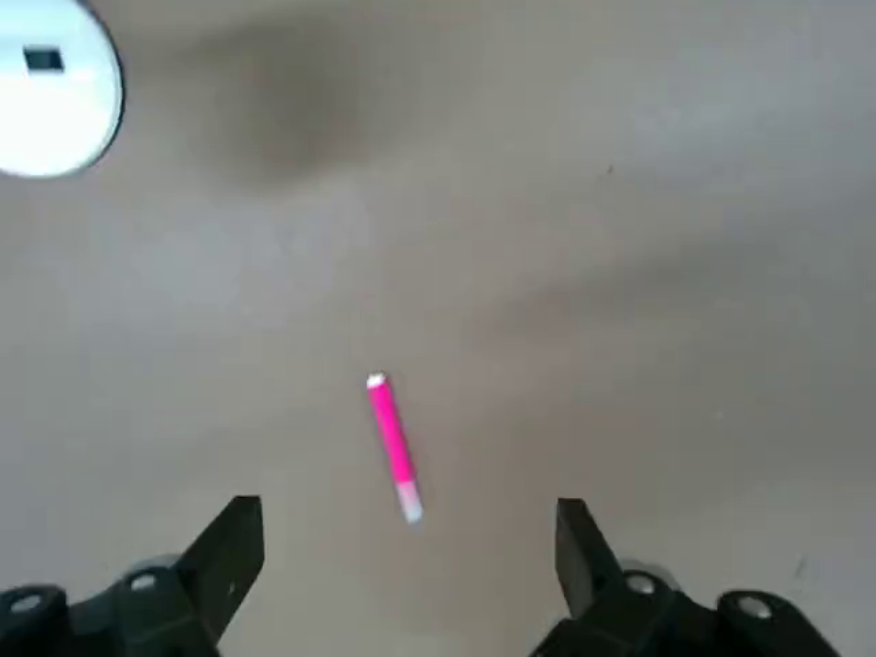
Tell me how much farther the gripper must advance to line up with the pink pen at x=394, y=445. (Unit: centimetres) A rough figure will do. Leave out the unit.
28
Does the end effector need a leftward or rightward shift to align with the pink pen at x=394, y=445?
left
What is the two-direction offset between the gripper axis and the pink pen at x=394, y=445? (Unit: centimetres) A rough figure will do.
3 left, 8 down
